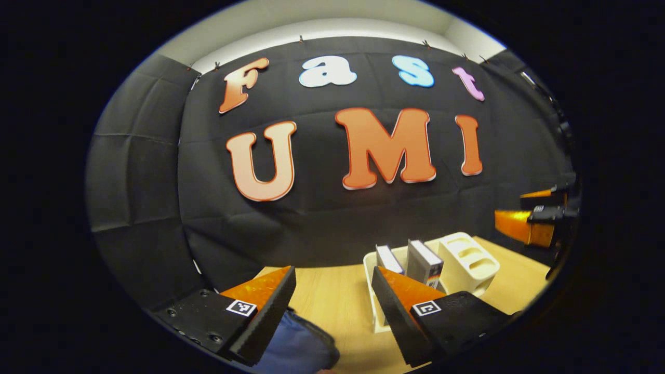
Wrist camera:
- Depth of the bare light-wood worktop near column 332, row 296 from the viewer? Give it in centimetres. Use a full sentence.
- The estimated depth of the bare light-wood worktop near column 332, row 296 from the camera is 47.9cm.
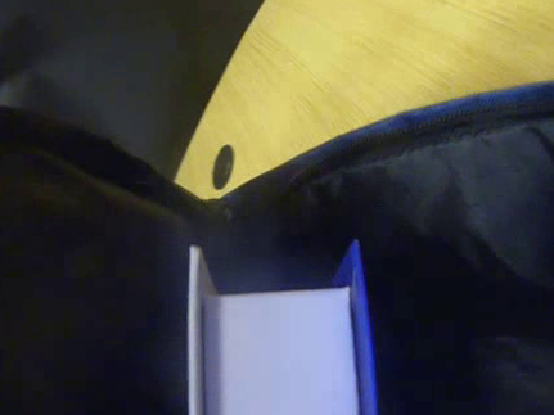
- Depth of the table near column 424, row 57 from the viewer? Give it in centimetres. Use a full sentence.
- The estimated depth of the table near column 424, row 57 from the camera is 23.7cm.
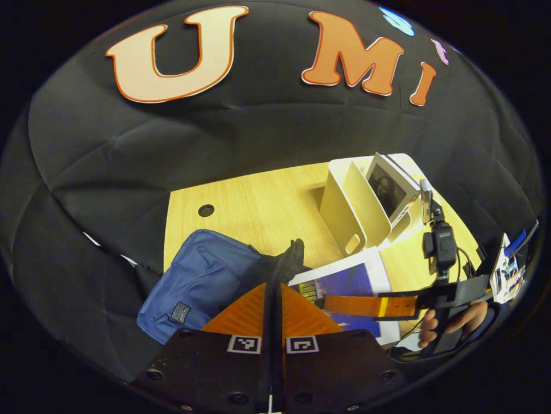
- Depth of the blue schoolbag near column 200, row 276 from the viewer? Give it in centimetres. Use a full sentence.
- The estimated depth of the blue schoolbag near column 200, row 276 from the camera is 32.5cm.
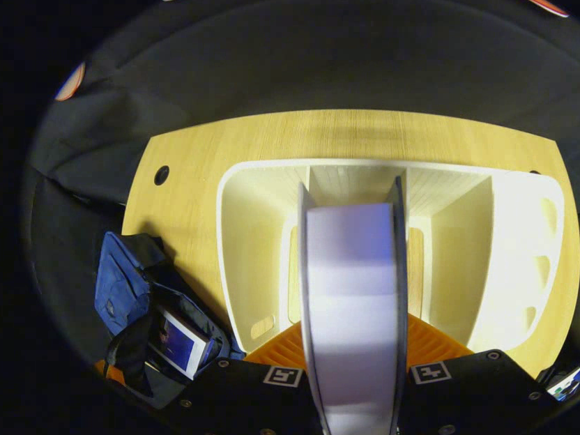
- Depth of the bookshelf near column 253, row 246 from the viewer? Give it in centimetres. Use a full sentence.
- The estimated depth of the bookshelf near column 253, row 246 from the camera is 27.4cm.
